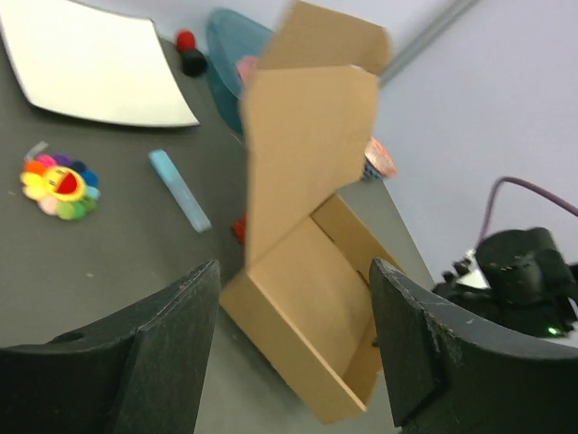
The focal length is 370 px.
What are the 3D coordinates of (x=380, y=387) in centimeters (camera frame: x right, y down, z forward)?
(13.6, 25.3, 53.8)

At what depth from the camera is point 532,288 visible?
0.343 meters

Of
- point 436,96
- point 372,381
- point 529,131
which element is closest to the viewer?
point 372,381

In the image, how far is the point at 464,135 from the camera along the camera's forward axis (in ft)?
2.742

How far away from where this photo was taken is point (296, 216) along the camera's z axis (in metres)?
0.448

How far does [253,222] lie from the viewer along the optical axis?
13.68 inches

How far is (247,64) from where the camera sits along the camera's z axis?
2.296 ft

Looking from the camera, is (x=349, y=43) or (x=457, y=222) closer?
(x=349, y=43)

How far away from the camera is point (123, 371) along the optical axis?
6.8 cm

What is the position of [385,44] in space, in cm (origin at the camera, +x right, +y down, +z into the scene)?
(12.3, -22.1, 46.8)

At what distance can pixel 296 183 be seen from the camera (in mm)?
409

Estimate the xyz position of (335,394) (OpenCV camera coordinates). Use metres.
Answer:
(0.046, 0.177, 0.362)

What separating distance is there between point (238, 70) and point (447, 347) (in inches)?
26.45

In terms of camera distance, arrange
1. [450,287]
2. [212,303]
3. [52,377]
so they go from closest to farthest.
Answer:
[52,377]
[212,303]
[450,287]

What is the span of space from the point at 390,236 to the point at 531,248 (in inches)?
17.97

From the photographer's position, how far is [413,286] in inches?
4.38

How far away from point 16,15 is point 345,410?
1.897 ft

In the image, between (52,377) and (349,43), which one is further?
(349,43)

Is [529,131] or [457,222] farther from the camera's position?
[457,222]

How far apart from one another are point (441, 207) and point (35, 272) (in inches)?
31.79

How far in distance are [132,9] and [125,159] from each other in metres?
0.311

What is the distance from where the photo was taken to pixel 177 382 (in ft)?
0.321

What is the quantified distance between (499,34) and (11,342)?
979 mm
